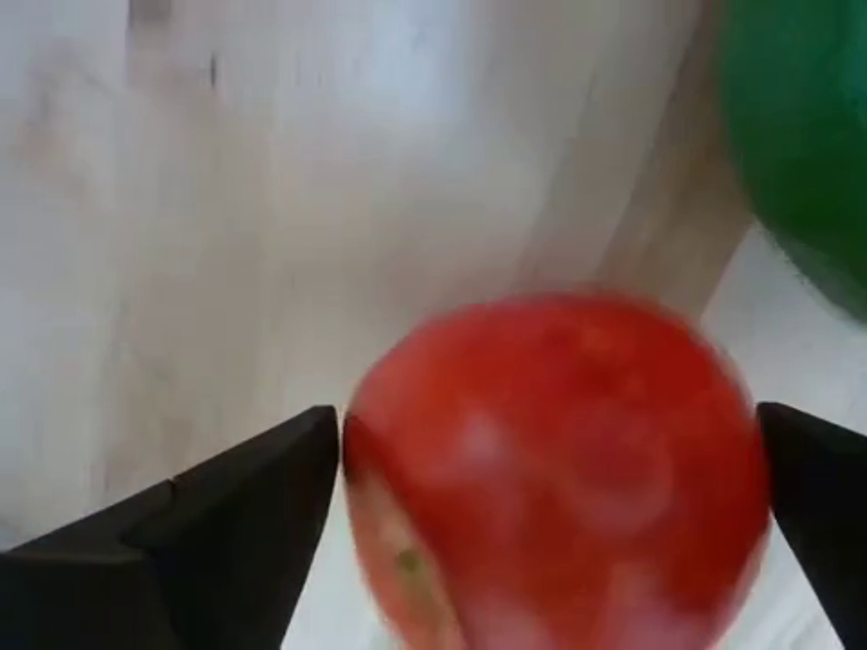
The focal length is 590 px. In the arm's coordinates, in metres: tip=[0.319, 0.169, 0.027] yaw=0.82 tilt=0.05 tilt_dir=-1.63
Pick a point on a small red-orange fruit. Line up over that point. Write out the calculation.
Small red-orange fruit: pixel (557, 473)
Spot straight below the gripper: (545, 433)
Gap right in the image ≈ 0.000 m
Gap up in the image ≈ 0.010 m, after correcting for the viewing angle (in raw pixels, the point is below the landing spot)
Image right, in the arm's axes = (cos(yaw), sin(yaw)) = (cos(0.82), sin(0.82)) = (0.682, 0.731)
Image up, in the arm's axes = (-sin(yaw), cos(yaw)) = (-0.731, 0.682)
Move = gap right × image right + gap up × image up = 0.000 × (0.682, 0.731) + 0.010 × (-0.731, 0.682) = (-0.007, 0.007) m
New position = tip + move = (0.319, 0.169) + (-0.007, 0.007) = (0.312, 0.176) m
Length of the move = √((-0.007)² + 0.007²) = 0.010 m
Lined up already (within 0.02 m)? 0.010 < 0.02, so yes
